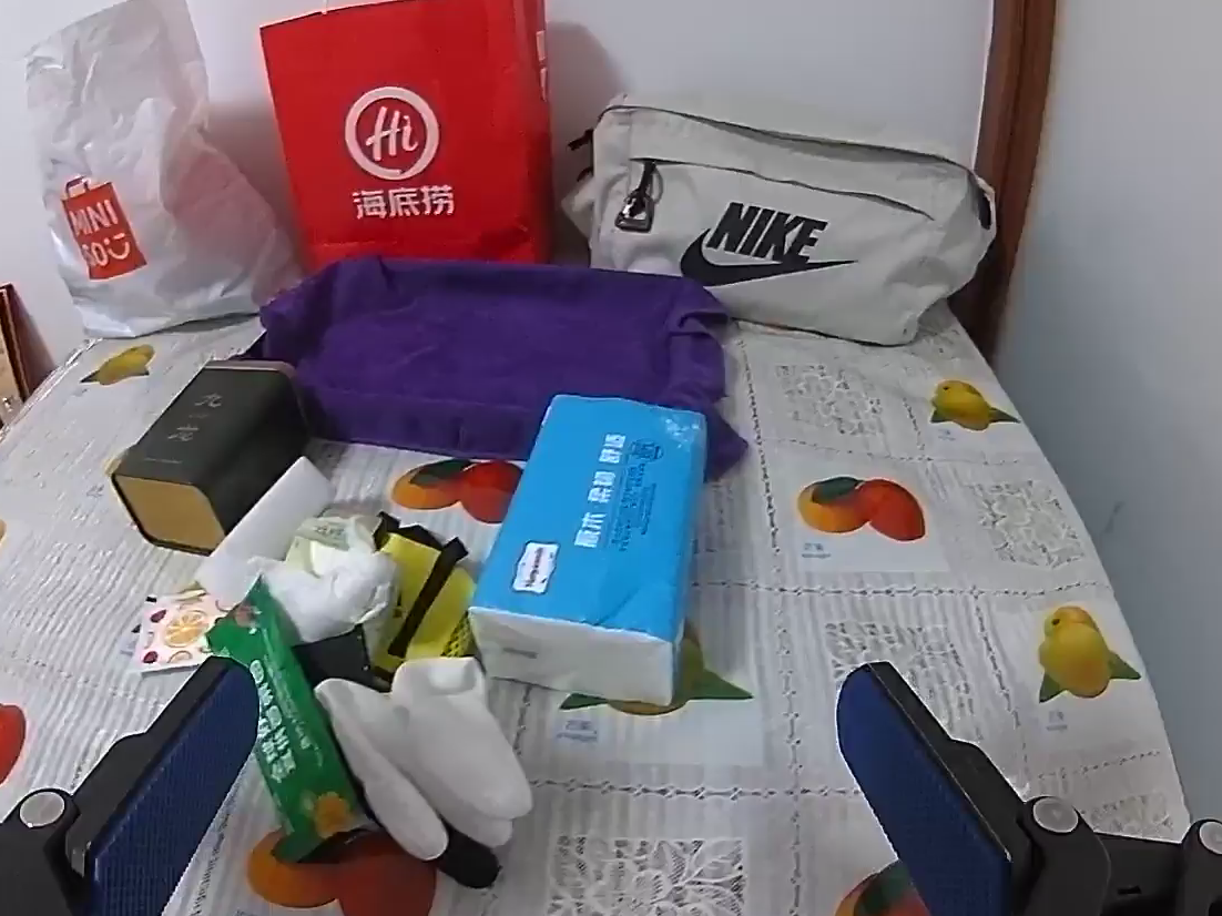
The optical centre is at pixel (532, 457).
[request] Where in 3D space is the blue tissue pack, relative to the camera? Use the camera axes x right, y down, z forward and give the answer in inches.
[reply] (0.5, 2.1, 11.0)
